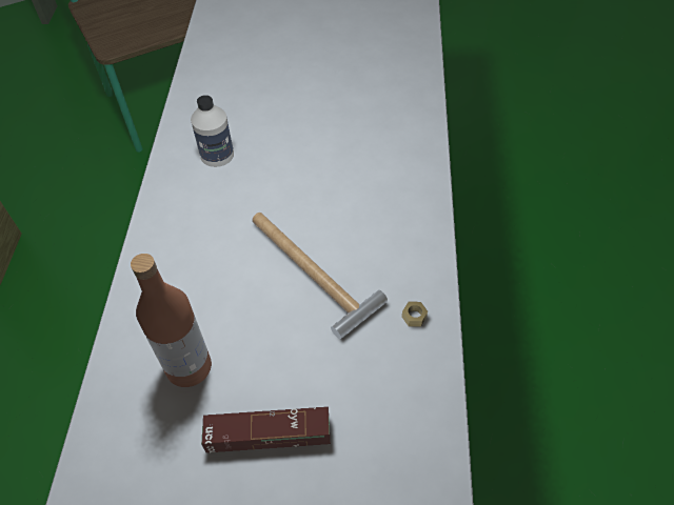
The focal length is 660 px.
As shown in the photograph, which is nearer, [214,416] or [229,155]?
[214,416]

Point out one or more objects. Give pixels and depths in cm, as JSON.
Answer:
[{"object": "hammer", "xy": [323, 280], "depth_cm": 117.4}, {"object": "nut", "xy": [417, 308], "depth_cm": 115.3}, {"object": "bottle", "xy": [170, 325], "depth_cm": 93.4}]

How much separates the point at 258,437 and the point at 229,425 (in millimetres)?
49

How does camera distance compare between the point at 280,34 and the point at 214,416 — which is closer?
the point at 214,416

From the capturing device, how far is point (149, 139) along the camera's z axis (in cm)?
275.2

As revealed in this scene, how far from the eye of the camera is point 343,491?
98.3 centimetres

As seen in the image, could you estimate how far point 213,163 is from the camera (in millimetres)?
1363

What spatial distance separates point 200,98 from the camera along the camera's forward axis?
1.275 metres

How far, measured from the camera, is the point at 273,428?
1000 mm

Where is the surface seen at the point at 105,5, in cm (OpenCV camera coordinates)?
(-86.8, -92.9, 252.0)

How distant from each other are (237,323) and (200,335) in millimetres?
131

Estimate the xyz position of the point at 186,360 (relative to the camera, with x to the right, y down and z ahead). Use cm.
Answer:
(-22.9, 16.5, 101.8)

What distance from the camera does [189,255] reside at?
4.073 feet

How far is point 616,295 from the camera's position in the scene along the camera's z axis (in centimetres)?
227.4

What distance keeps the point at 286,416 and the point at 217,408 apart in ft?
0.413

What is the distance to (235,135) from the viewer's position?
142.5 cm

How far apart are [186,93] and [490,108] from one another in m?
1.685

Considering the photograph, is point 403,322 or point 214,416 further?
point 403,322
